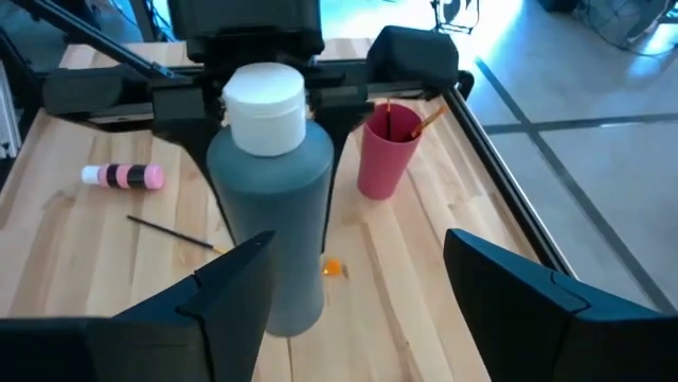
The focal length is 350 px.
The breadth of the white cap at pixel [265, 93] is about 1.0 inches.
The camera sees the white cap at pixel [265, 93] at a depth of 4.3 inches.
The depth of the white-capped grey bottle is 4.6 inches.
